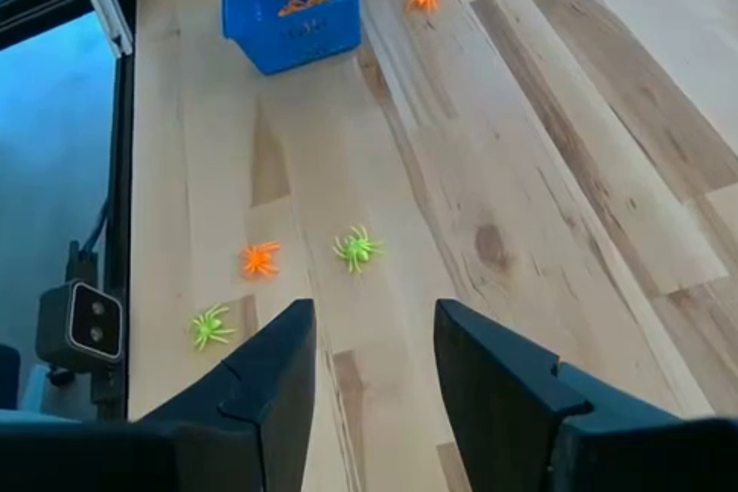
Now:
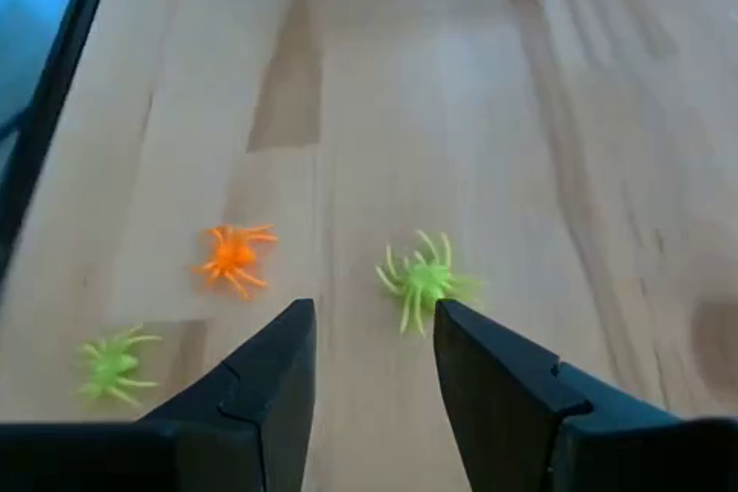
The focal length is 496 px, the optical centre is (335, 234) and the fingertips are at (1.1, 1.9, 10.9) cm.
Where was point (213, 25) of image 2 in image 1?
[212, 139]
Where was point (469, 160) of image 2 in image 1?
[368, 186]
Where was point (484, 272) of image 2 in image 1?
[383, 237]
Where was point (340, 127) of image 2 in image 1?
[300, 184]
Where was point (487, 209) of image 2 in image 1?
[380, 208]
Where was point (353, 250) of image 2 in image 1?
[320, 242]
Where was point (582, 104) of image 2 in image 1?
[418, 148]
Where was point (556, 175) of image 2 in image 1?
[410, 185]
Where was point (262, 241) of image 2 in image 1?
[272, 249]
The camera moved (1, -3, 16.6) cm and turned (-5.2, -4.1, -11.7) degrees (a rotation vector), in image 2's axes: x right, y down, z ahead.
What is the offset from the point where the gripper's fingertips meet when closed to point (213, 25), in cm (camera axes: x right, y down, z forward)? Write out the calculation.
Same point in image 1: (212, 139)
Lens distortion: small
Corrected for the turn = (212, 139) rotated by (5.2, 4.1, 11.7) degrees = (273, 73)
Shift in x = 273 - 213 = 60 px
Pixels from centre = 273 - 335 = -62 px
Depth = (focal length * move right - pixels from centre * move ahead) / shift = (496 * 1 - (-62) * 16.6) / 60 = (496 - (-1029.2)) / 60 = 1525.2 / 60 = 25.4 cm
Right of the camera = (x - centre x) * depth / focal length = (213 - 335) * 25.4 / 496 = -6.2 cm
Down from the camera = (y - centre y) * depth / focal length = (25 - 234) * 25.4 / 496 = -10.7 cm
From the fingertips = (right, down, depth) - fingertips = (-6.2, -10.7, 25.4) - (1.1, 1.9, 10.9) = (-7.3, -12.6, 14.5) cm
If I closed now, would that point be between the fingertips? no
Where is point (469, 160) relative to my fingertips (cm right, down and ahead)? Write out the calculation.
Same point in image 1: (368, 186)
Lens distortion: small
Corrected for the turn = (368, 186) rotated by (5.2, 4.1, 11.7) degrees = (418, 151)
Shift in x = 418 - 469 = -51 px
Pixels from centre = 418 - 335 = 83 px
Depth = (focal length * move right - pixels from centre * move ahead) / shift = (496 * 1 - 83 * 16.6) / (-51) = (496 - 1377.8) / (-51) = -881.8 / (-51) = 17.3 cm
Right of the camera = (x - centre x) * depth / focal length = (469 - 335) * 17.3 / 496 = 4.7 cm
Down from the camera = (y - centre y) * depth / focal length = (160 - 234) * 17.3 / 496 = -2.6 cm
From the fingertips = (right, down, depth) - fingertips = (4.7, -2.6, 17.3) - (1.1, 1.9, 10.9) = (3.6, -4.5, 6.4) cm
If I closed now, would that point be between the fingertips? no
